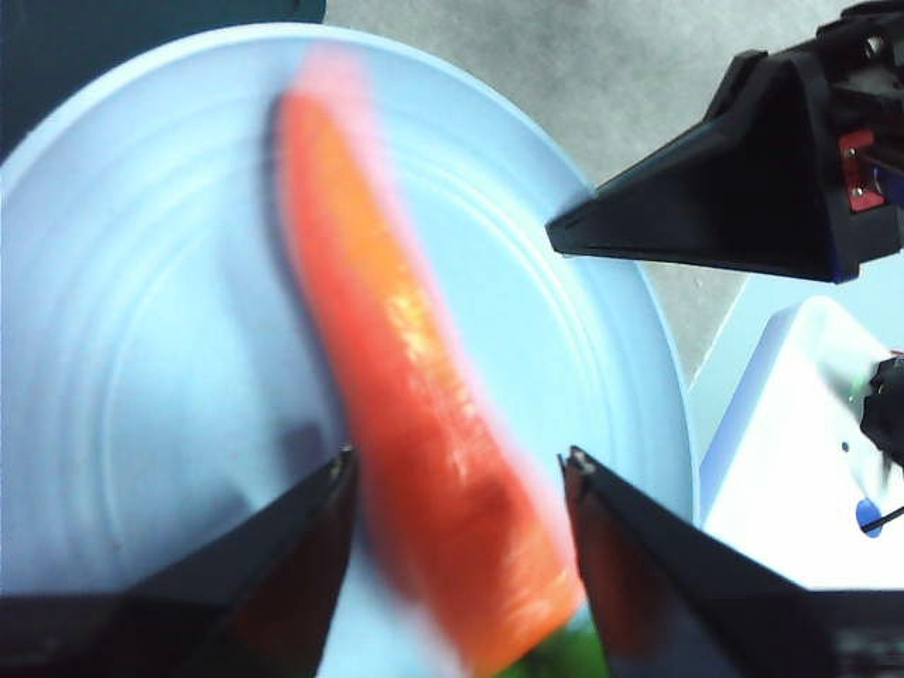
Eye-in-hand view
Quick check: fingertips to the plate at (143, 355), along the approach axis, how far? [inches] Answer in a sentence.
The approach-axis offset between the TCP and the plate at (143, 355) is 1.6 inches.
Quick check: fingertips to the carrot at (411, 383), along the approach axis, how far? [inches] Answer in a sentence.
The approach-axis offset between the TCP and the carrot at (411, 383) is 1.8 inches.
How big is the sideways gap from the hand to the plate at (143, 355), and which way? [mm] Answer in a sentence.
The lateral offset of the plate at (143, 355) from the gripper fingertips is 79 millimeters left.
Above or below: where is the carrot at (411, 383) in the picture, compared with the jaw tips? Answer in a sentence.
In the picture, the carrot at (411, 383) is above the jaw tips.
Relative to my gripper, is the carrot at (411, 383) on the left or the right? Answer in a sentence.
To reach the carrot at (411, 383), the hand has to go left.
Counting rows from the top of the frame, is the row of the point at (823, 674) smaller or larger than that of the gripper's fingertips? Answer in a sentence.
The row number is larger for the point at (823, 674).
